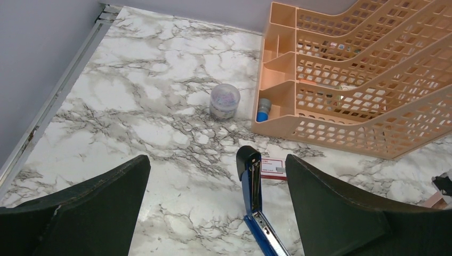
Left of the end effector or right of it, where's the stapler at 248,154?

right

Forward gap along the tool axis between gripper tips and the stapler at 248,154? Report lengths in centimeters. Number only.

8.8

